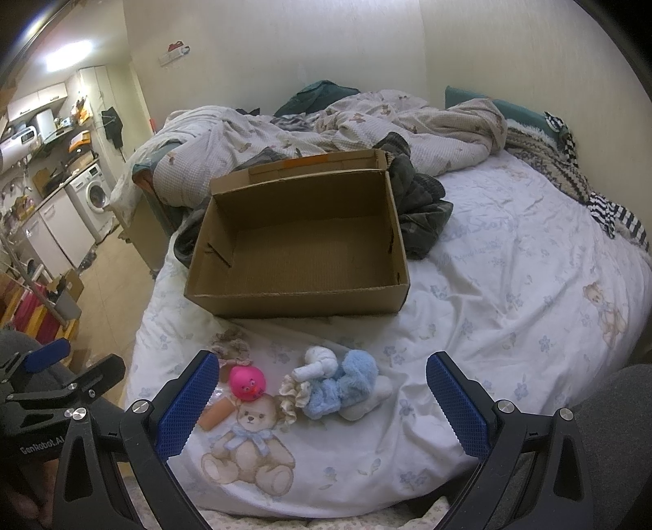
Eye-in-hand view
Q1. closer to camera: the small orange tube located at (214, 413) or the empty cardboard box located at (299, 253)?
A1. The small orange tube

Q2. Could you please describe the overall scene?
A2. An open, empty cardboard box sits on an unmade bed, with a bright pink ball and several small soft items in front of it. Rumpled bedding is piled behind the box, and a kitchen area with a washing machine is visible in the background on the left. Two black gripper jaws with blue pads extend into the foreground.

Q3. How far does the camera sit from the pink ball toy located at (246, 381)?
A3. Approximately 26 centimetres

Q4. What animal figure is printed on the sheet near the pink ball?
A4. A teddy bear with a blue bow.

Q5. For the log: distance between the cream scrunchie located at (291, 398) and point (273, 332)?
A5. Approximately 12 centimetres

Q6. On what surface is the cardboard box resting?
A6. The cardboard box is resting on a bed covered with a white patterned sheet.

